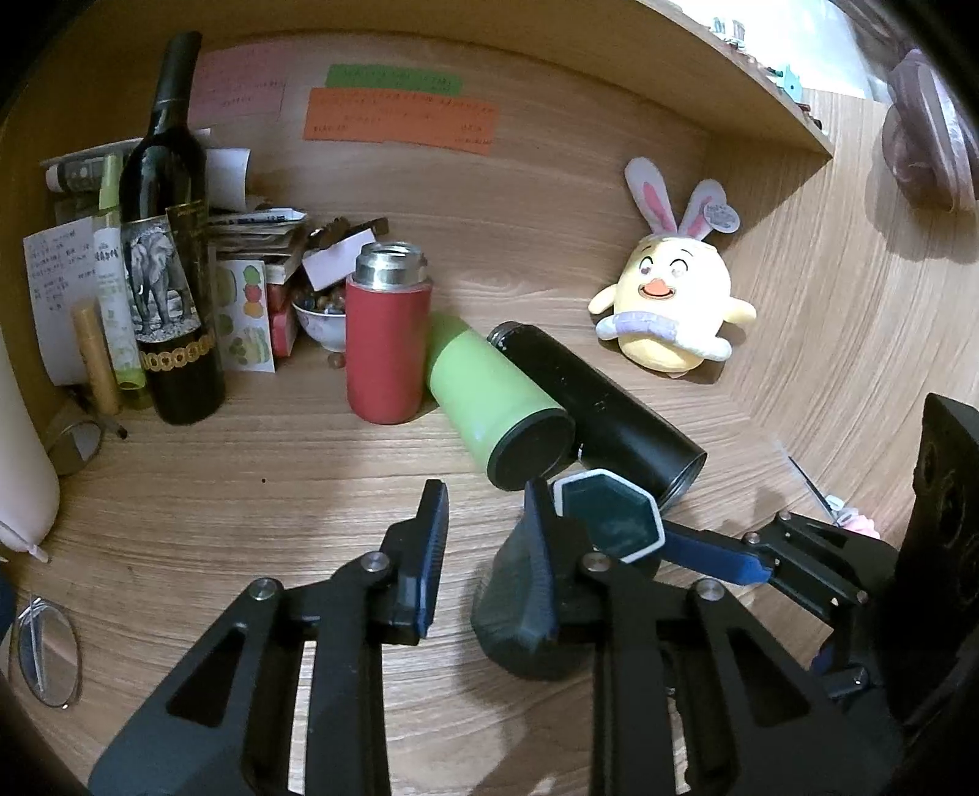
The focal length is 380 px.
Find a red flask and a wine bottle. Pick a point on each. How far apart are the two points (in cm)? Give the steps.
Red flask: at (389, 286), depth: about 22.3 cm
Wine bottle: at (168, 363), depth: about 19.5 cm
Offset across the image: about 17.4 cm
Depth offset = 22.3 - 19.5 = 2.8 cm
Distance = sqrt(offset across the image^2 + depth offset^2) = sqrt(17.4^2 + 2.8^2) = 17.6 cm
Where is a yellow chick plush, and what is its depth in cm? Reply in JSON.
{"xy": [671, 299], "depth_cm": 38.6}
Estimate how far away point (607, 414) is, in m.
0.244
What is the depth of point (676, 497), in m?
0.249
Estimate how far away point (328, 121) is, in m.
0.287
